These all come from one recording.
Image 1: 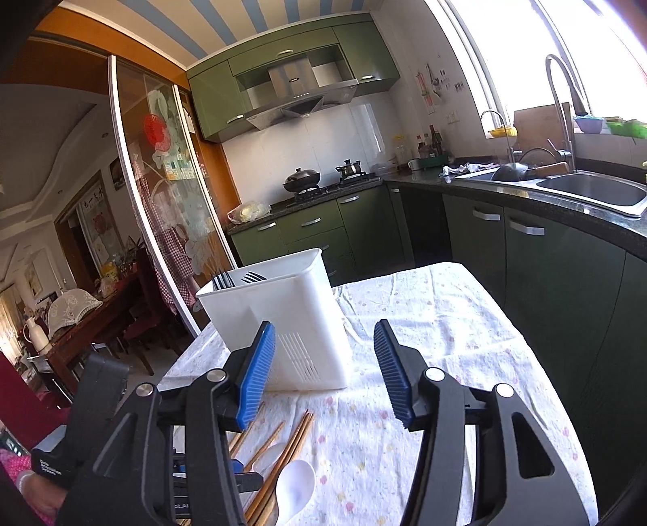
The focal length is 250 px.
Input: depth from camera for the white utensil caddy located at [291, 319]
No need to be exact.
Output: Around 0.2 meters
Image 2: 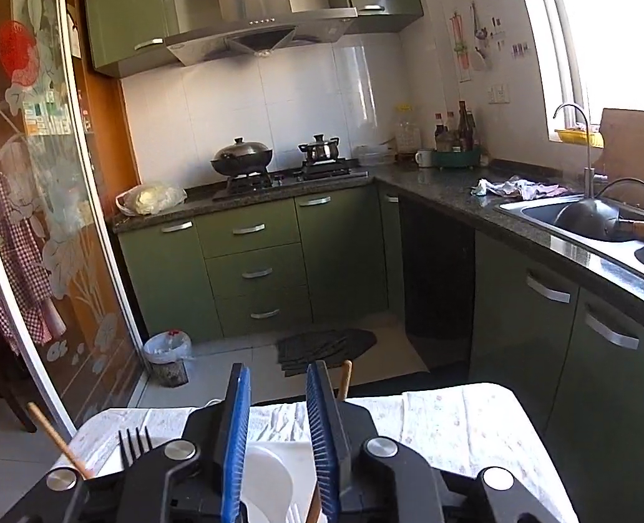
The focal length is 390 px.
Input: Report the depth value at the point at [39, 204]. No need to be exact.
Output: Around 1.1 meters
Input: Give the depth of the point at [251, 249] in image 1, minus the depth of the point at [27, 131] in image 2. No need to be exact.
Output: 0.9 meters
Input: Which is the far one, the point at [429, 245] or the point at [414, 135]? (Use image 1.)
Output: The point at [414, 135]
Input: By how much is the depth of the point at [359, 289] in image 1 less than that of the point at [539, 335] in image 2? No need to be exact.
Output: 0.2 meters
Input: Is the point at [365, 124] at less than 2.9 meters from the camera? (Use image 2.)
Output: Yes
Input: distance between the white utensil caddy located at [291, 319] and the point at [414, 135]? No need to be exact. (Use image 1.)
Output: Around 2.2 meters
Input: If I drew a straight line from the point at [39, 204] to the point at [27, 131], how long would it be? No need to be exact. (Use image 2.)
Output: Around 0.3 meters
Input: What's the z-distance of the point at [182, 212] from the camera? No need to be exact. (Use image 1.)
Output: Around 1.3 meters
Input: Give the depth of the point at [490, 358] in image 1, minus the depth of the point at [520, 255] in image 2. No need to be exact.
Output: -0.5 meters
